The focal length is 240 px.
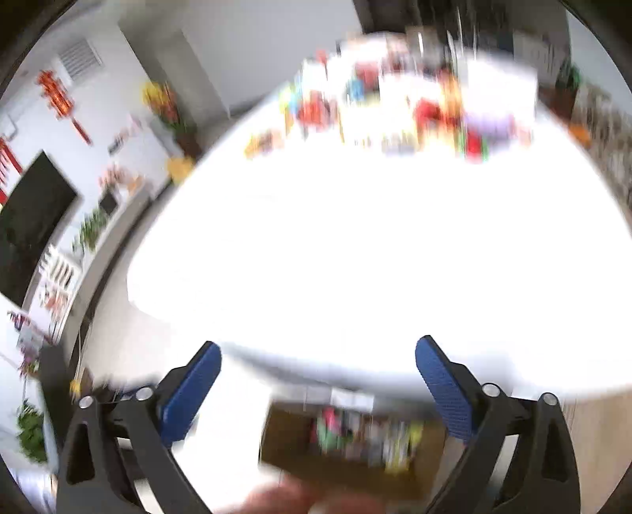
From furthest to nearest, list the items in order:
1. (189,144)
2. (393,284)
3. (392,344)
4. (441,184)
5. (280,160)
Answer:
(189,144), (280,160), (441,184), (393,284), (392,344)

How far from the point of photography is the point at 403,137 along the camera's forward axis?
0.27m

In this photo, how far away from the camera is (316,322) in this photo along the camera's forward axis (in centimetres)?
19.2

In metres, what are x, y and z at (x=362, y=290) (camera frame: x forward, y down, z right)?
(0.196, 0.013, 0.036)

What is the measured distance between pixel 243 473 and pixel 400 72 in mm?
1292

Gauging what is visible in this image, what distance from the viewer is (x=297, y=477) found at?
43.0 centimetres

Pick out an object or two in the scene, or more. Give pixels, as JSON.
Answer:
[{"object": "dark TV", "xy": [31, 221]}]

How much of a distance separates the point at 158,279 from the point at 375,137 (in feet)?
1.18

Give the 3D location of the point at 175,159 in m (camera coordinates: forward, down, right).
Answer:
(2.222, -1.326, -1.649)

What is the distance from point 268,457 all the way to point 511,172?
0.73 metres

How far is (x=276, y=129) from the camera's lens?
0.37 m

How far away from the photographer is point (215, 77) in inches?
102.51

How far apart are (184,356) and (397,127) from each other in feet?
4.38

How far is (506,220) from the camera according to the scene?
0.608 ft

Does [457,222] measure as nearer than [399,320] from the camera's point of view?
No

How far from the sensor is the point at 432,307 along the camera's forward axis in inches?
6.70

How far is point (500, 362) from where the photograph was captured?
130 mm

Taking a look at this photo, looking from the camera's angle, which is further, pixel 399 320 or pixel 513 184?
pixel 513 184
